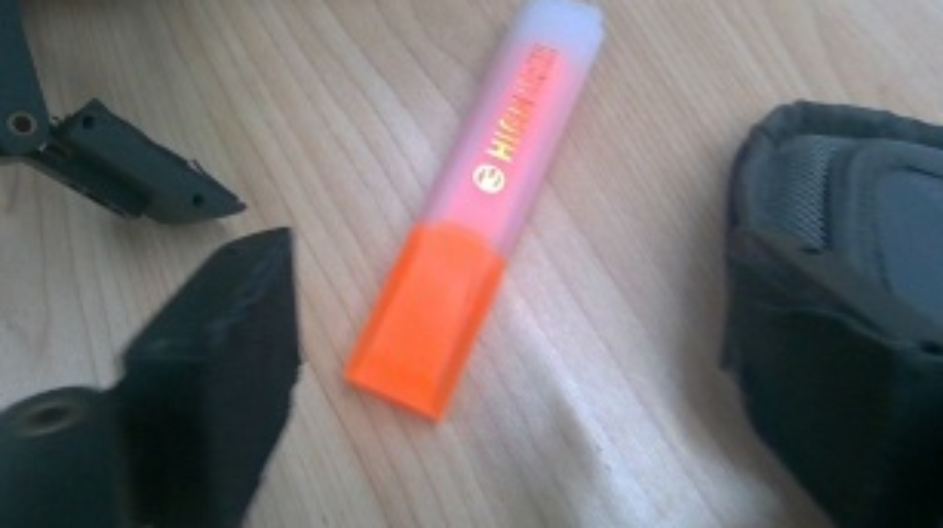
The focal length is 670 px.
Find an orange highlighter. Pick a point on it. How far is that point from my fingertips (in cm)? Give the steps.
Where the fingertips would meet: pixel (505, 284), depth ≈ 11.2 cm
Orange highlighter: pixel (437, 290), depth ≈ 14.7 cm
Ahead = object depth − fingertip depth = 14.7 − 11.2 = 3.5 cm
Right of the fingertips ≈ -1.2 cm
Down from the fingertips ≈ 0.4 cm
Total distance = √(ahead² + right² + down²) = √(3.5² + (-1.2)² + 0.4²) = 3.7 cm
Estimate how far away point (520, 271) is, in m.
0.166
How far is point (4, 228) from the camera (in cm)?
16.6
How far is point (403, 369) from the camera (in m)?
0.141
